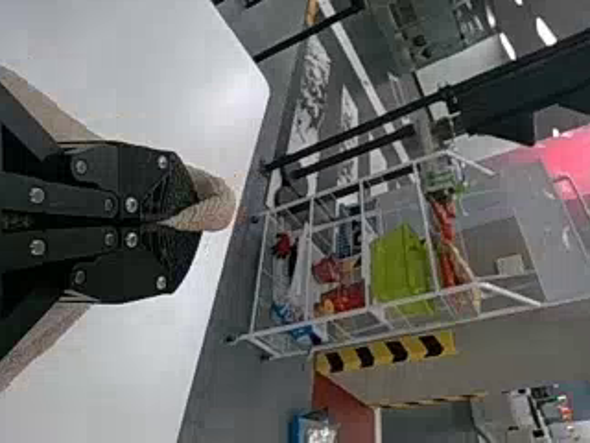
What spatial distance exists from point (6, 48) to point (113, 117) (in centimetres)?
12.1

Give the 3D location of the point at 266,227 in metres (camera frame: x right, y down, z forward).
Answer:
(-0.136, 0.033, 2.034)

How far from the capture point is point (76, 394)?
0.40 m

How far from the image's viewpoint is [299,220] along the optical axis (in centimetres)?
247.3

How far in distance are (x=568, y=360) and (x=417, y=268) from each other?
114.3cm

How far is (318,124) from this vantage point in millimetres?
3548

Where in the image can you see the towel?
(214,202)

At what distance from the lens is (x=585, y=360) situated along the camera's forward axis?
1.96 meters

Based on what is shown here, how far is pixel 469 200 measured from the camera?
225.8 centimetres

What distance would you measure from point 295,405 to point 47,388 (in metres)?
1.87

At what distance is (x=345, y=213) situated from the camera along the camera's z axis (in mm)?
2864

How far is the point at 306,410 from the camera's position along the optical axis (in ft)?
6.96

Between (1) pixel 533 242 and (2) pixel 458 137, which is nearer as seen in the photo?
(1) pixel 533 242

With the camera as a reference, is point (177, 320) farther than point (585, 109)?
No

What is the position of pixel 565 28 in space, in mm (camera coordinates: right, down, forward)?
(4016, -2874, 5513)

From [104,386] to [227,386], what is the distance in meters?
1.39

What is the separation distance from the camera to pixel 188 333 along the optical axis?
0.53 metres

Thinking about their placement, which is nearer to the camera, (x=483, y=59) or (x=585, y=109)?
(x=585, y=109)
